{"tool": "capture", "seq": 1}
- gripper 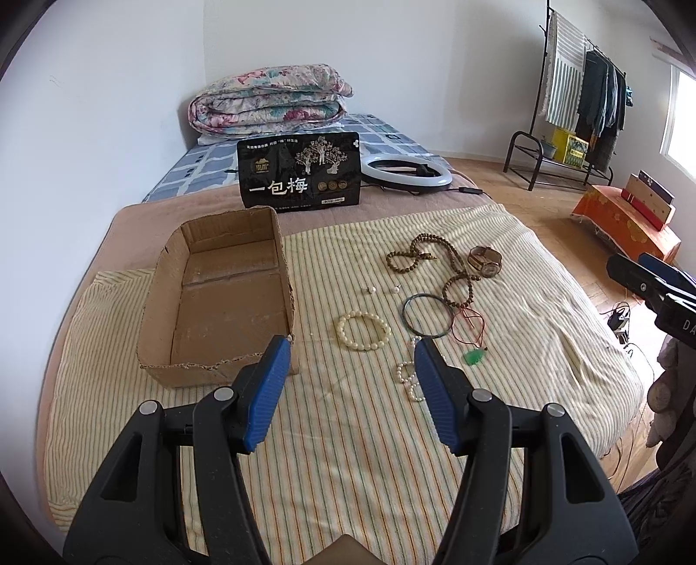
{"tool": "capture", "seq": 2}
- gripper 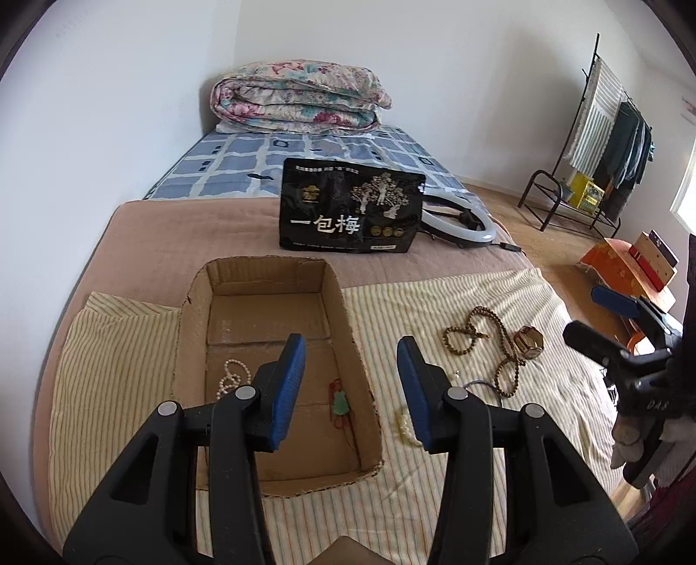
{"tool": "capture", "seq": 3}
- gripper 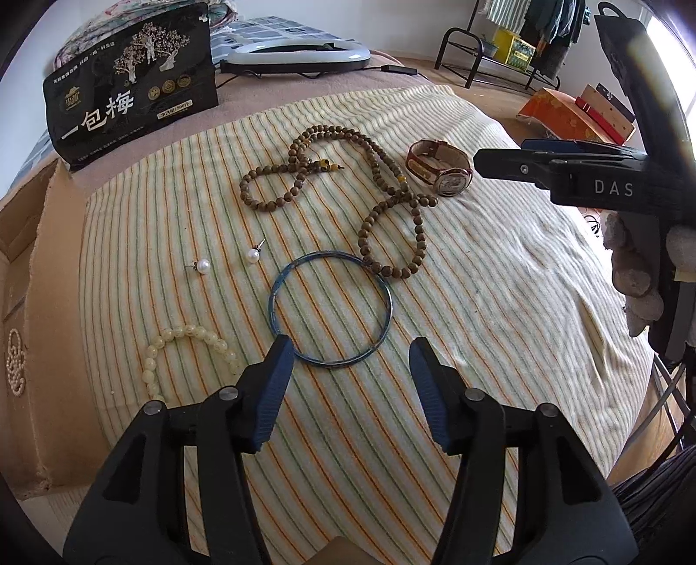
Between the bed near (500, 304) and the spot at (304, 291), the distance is 134 millimeters.
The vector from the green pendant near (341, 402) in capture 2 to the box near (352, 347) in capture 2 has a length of 64 millimeters.
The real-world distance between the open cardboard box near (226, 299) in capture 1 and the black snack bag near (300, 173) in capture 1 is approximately 281 millimeters.
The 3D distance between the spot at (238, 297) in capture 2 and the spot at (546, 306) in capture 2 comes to 565 millimeters.
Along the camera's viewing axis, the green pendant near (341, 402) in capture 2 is 264 millimeters out.
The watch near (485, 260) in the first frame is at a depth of 417 millimeters.
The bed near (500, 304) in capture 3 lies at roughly 168 millimeters from the camera.
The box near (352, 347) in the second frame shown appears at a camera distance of 263 millimeters.
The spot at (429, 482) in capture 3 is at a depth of 108 millimeters.
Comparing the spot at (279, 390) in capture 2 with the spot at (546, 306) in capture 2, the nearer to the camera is the spot at (279, 390) in capture 2.
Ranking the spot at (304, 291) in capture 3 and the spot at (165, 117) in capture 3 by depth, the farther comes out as the spot at (165, 117) in capture 3.
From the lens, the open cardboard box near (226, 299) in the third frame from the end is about 334 millimeters away.
